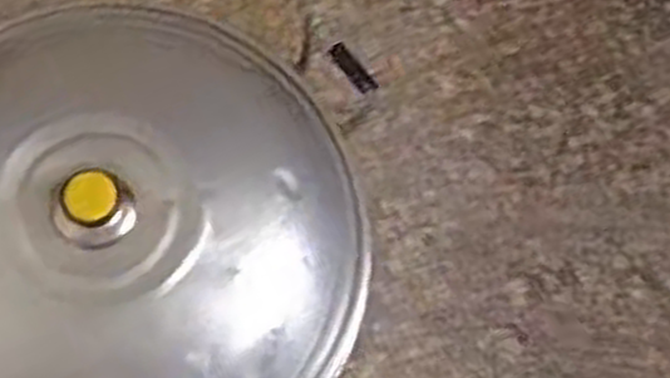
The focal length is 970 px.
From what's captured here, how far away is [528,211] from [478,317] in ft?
0.310

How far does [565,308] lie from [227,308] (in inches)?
10.78

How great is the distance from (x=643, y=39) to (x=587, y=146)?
11.2 centimetres

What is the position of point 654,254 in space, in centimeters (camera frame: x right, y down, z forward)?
(24.7, 5.2, 80.7)

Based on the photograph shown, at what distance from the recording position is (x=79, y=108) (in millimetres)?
689

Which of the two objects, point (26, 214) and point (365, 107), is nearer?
point (26, 214)

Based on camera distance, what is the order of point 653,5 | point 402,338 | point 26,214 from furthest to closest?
point 653,5 → point 402,338 → point 26,214

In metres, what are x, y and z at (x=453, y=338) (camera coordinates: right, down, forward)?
(0.089, 0.115, 0.763)

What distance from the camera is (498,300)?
77.5 centimetres

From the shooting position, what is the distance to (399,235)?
781mm

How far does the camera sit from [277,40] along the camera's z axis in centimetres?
80.5

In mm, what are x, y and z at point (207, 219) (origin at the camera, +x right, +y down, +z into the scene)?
(-89, 21, 673)

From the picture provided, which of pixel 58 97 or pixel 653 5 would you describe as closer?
pixel 58 97

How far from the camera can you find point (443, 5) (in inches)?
33.26

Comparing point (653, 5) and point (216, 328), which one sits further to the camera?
point (653, 5)

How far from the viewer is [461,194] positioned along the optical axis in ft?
2.615

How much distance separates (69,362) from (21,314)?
0.047 metres

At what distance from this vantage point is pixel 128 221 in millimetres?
662

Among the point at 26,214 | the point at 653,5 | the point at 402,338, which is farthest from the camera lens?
the point at 653,5

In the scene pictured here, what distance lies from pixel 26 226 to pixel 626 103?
1.622 ft

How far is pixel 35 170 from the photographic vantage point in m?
0.654

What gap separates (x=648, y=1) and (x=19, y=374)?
23.34 inches

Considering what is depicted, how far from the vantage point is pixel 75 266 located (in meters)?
0.649
